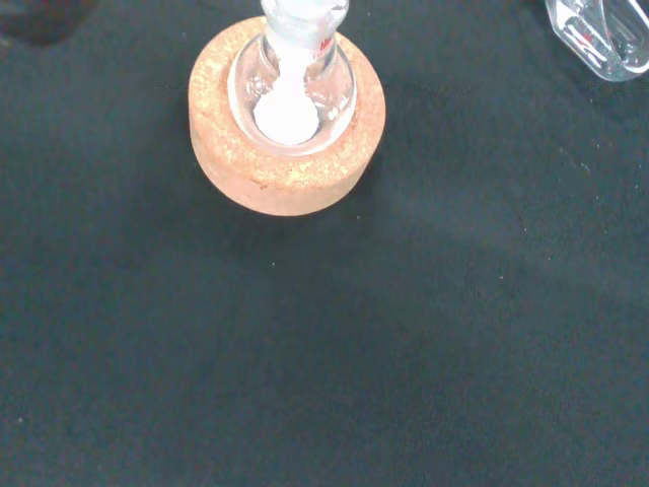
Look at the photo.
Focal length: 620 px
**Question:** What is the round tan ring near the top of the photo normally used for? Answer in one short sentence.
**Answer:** It holds a round-bottomed flask upright so it doesn't tip over.

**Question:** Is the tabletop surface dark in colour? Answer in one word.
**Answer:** Yes

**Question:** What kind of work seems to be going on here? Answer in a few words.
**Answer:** Chemistry lab work

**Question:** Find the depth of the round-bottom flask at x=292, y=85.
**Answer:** 22.6 centimetres

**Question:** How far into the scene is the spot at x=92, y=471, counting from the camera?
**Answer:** 21.6 centimetres

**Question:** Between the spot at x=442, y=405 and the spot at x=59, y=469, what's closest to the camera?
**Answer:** the spot at x=59, y=469

